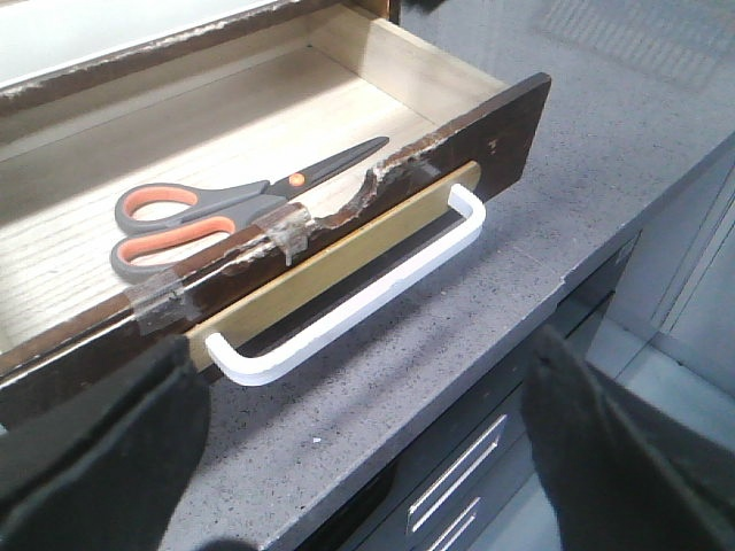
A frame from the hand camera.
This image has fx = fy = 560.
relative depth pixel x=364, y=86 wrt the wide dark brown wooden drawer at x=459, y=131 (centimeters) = 14.9
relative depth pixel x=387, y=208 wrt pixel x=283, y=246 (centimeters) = 4.2
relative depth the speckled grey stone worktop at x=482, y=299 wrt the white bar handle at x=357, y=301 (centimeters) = 18.7
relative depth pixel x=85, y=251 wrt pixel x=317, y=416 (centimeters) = -5.5
